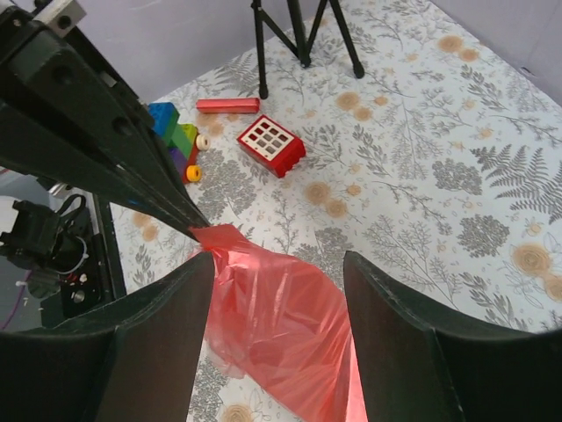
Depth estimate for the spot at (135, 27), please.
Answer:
The spot at (135, 27) is at a depth of 62.6 centimetres.
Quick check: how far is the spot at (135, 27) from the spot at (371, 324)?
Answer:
The real-world distance between the spot at (135, 27) and the spot at (371, 324) is approximately 70.6 centimetres.
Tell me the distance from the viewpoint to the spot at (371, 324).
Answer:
The z-distance from the camera to the spot at (371, 324) is 10.8 centimetres.
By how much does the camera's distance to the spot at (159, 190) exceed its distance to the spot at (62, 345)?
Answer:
Measured from the camera, the spot at (159, 190) sits behind the spot at (62, 345) by 13.4 centimetres.
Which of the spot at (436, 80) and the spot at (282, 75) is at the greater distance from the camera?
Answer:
Out of the spot at (436, 80) and the spot at (282, 75), the one further from the camera is the spot at (282, 75).
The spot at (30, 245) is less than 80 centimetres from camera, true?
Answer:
yes
